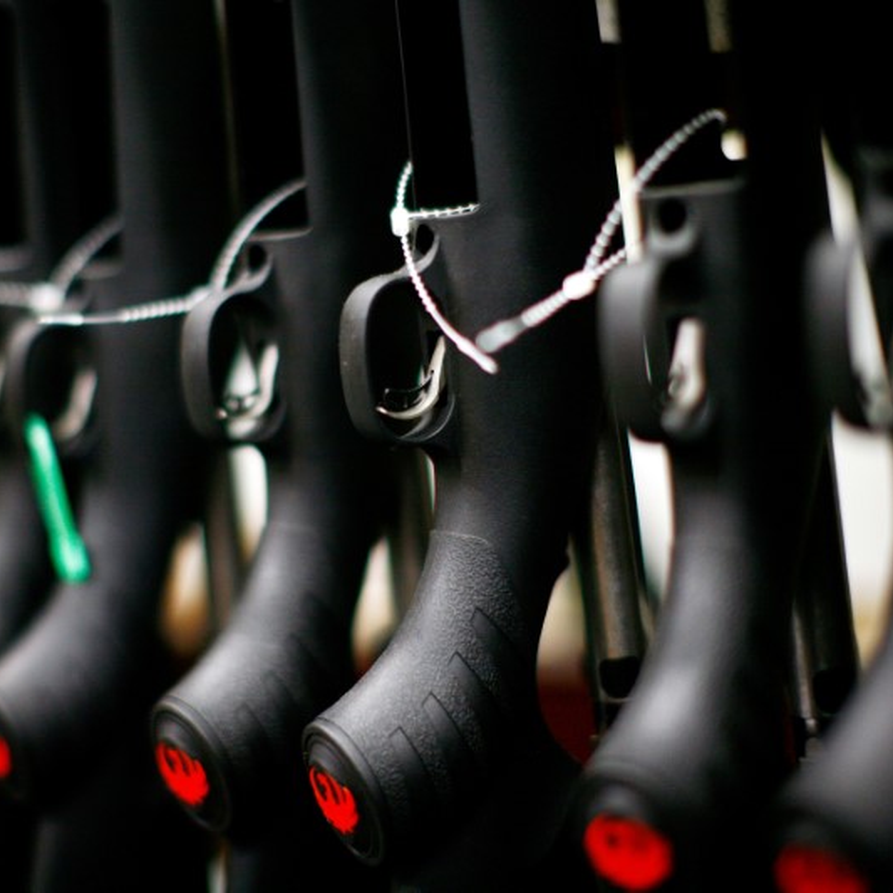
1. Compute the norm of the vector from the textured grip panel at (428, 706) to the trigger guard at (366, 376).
About 11.8 centimeters
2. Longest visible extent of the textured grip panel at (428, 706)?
About 11.4 centimeters
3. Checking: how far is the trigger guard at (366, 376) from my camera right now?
About 76.7 centimeters
